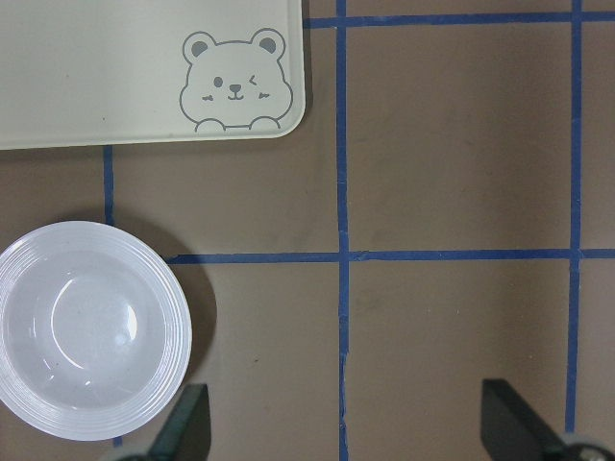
> What's the camera's distance to the pale tray at x=96, y=77?
Approximately 45.7cm.
> What distance is there between the pale tray at x=96, y=77 and the spot at pixel x=415, y=59?
Somewhere around 32.5cm.
> How far is the white round plate at x=86, y=341 from the spot at pixel x=530, y=181?
Close to 49.2cm.
> Camera distance of the spot at pixel x=247, y=97?
The spot at pixel x=247, y=97 sits about 45.4cm away.
> Could you check if the white round plate at x=86, y=341 is closer to the camera than 20cm?
no
> What's the camera depth reading for the spot at pixel x=27, y=386?
About 46.0cm.
> camera to the spot at pixel x=195, y=243 distance pls
It's 47.0cm away.
> Determine the distance from the spot at pixel x=201, y=20 to the spot at pixel x=27, y=386.
About 41.6cm apart.
